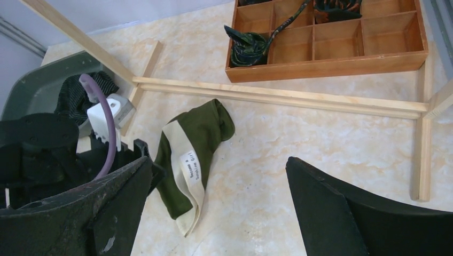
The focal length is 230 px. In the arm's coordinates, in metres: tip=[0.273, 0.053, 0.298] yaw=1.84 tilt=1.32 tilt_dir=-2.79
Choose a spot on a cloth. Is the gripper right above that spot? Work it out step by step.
Cloth: pixel (195, 132)
Going straight down, the gripper lands at: (276, 208)
Offset right in the image ≈ -0.136 m
Offset up in the image ≈ 0.141 m
Image right, in the arm's axes = (cos(yaw), sin(yaw)) = (cos(1.84), sin(1.84)) = (-0.266, 0.964)
Image up, in the arm's axes = (-sin(yaw), cos(yaw)) = (-0.964, -0.266)
Move = offset right * image right + offset up * image up = -0.136 * (-0.266, 0.964) + 0.141 * (-0.964, -0.266) = (-0.100, -0.169) m
Target = tip + move = (0.273, 0.053) + (-0.100, -0.169) = (0.173, -0.116) m
Length of the move = sqrt((-0.100)^2 + (-0.169)^2) = 0.196 m
Lined up (within 0.02 m)? 0.196 >= 0.02, so no
